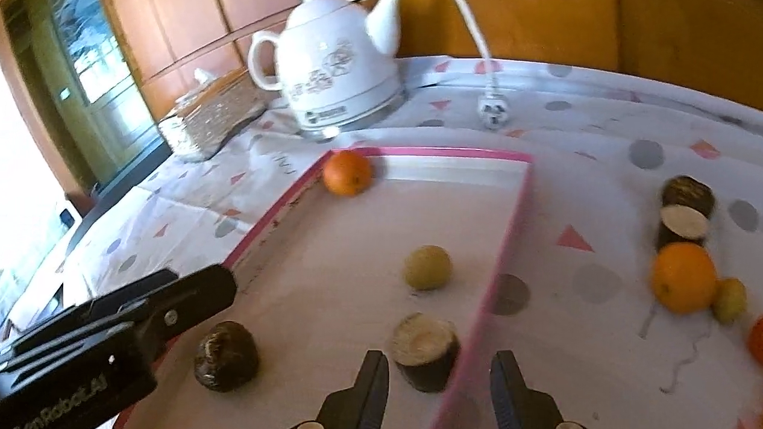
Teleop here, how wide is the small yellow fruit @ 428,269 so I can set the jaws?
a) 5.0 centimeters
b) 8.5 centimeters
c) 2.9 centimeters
c

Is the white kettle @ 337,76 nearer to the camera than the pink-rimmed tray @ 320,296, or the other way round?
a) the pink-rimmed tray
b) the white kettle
a

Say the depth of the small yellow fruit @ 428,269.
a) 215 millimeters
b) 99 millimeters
a

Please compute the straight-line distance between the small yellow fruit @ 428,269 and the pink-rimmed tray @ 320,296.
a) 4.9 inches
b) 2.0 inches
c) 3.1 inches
c

